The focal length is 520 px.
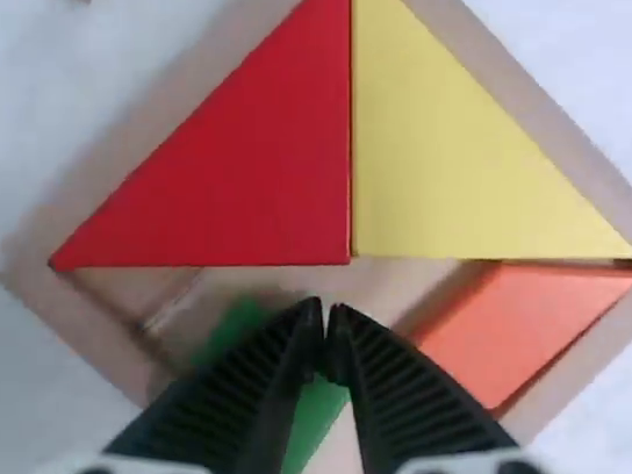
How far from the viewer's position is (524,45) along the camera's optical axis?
12.9 cm

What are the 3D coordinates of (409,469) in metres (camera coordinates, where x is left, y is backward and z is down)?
(-0.013, -0.073, 0.033)

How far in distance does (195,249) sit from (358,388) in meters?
0.050

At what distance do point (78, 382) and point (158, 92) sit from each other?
0.074 metres

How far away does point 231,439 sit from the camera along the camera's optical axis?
0.277ft

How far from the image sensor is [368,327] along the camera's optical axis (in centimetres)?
11.4

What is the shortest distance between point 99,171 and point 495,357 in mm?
102

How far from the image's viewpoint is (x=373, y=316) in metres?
0.130

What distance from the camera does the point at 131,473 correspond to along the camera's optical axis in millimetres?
75

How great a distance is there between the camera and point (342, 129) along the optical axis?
0.120 meters

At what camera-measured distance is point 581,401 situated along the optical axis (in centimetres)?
13.6

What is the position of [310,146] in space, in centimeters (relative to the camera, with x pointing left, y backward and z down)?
(0.1, -12.0, -2.1)

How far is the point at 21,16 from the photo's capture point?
0.416ft

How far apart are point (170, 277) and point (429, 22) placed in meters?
0.086

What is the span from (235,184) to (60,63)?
0.168ft

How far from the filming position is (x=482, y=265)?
0.416ft

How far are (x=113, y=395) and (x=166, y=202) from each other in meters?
0.052

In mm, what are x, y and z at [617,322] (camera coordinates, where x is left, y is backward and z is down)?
(-74, -125, 21)
